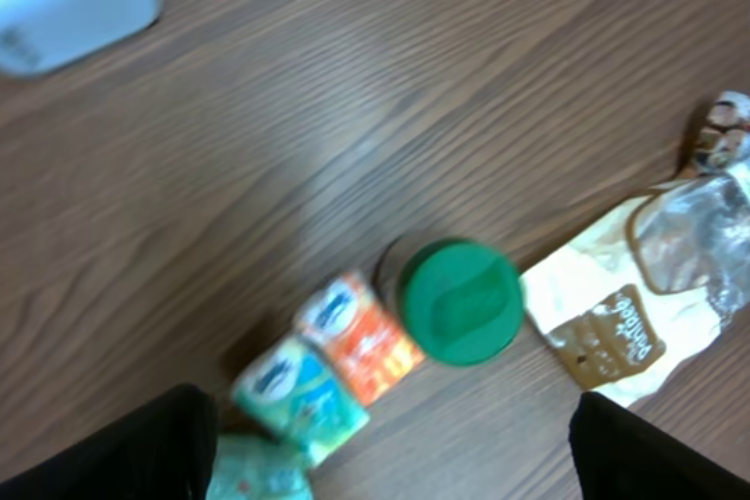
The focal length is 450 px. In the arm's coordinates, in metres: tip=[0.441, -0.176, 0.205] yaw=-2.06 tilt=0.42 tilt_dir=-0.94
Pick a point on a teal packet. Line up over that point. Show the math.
Teal packet: pixel (292, 393)
Spot straight below the gripper: (329, 279)
Offset right in the picture ≈ -0.023 m
Offset up in the picture ≈ -0.069 m
Picture right, in the arm's axes = (cos(yaw), sin(yaw)) = (cos(-2.06), sin(-2.06)) = (-0.470, -0.883)
Picture up, in the arm's axes = (-sin(yaw), cos(yaw)) = (0.883, -0.470)
Move = offset right · picture right + offset up · picture up = -0.023 · (-0.470, -0.883) + (-0.069) · (0.883, -0.470) = (-0.050, 0.053) m
Target = tip + move = (0.441, -0.176) + (-0.050, 0.053) = (0.391, -0.123) m
Length of the move = √((-0.050)² + 0.053²) = 0.073 m
Lined up before the move (within 0.02 m)? 0.073 ≥ 0.02, so no
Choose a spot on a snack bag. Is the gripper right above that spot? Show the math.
Snack bag: pixel (343, 320)
Spot straight below the gripper: (329, 279)
Offset right in the picture ≈ 0.008 m
Offset up in the picture ≈ -0.024 m
Picture right, in the arm's axes = (cos(yaw), sin(yaw)) = (cos(-2.06), sin(-2.06)) = (-0.470, -0.883)
Picture up, in the arm's axes = (-sin(yaw), cos(yaw)) = (0.883, -0.470)
Move = offset right · picture right + offset up · picture up = 0.008 · (-0.470, -0.883) + (-0.024) · (0.883, -0.470) = (-0.025, 0.004) m
Target = tip + move = (0.441, -0.176) + (-0.025, 0.004) = (0.416, -0.172) m
Length of the move = √((-0.025)² + 0.004²) = 0.025 m
Lined up (within 0.02 m)? 0.025 ≥ 0.02, so no
